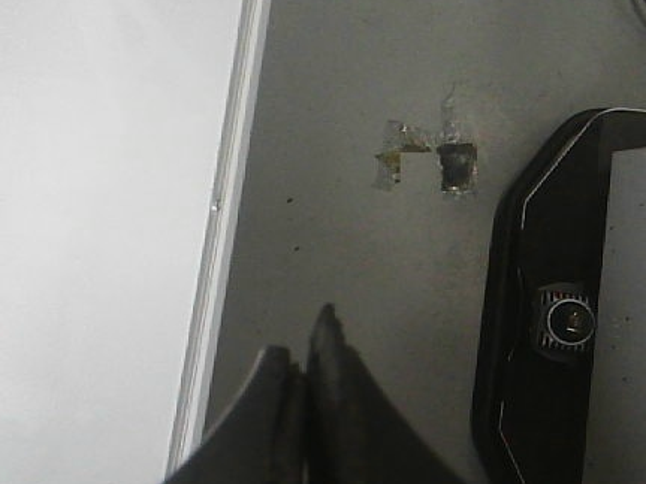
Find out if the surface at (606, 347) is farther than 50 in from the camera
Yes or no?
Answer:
no
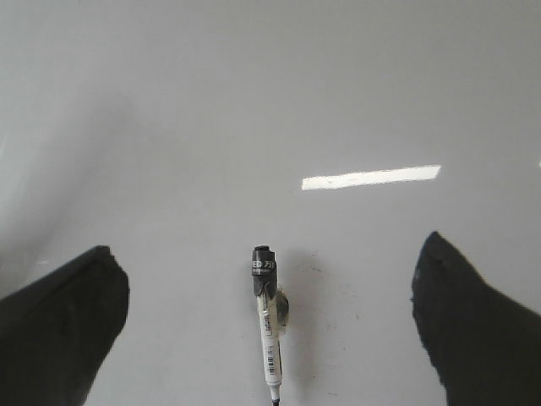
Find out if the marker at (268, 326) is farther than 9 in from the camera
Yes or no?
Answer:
yes
